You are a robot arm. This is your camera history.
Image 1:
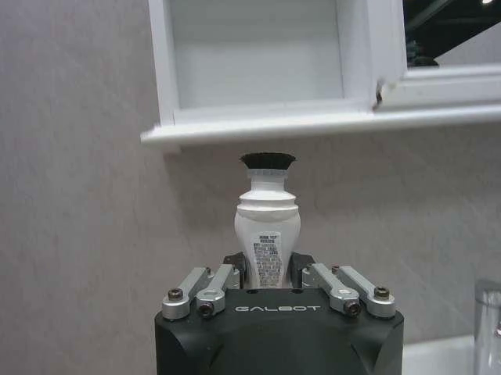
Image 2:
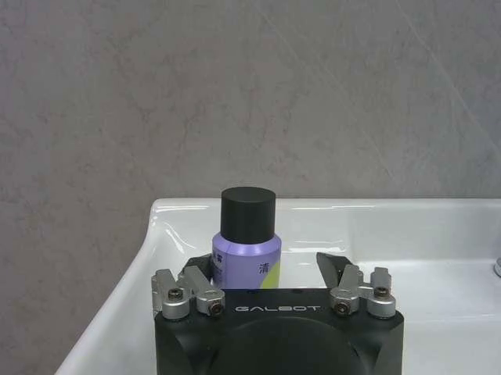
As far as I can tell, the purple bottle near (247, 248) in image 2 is 17.9 centimetres from the camera.
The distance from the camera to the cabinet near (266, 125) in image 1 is 37.2 centimetres.
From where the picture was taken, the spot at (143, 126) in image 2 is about 31.6 centimetres away.
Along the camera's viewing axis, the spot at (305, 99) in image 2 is 31.7 centimetres out.
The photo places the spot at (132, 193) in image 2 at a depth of 33.5 centimetres.
